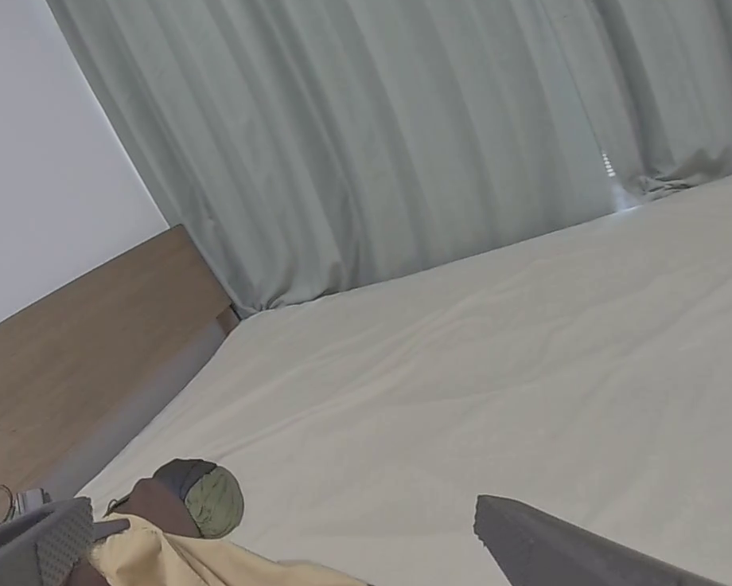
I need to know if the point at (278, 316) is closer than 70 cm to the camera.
No.
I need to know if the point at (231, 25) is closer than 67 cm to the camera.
No.
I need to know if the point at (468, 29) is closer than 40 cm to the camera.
No.
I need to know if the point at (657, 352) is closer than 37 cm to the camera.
No.
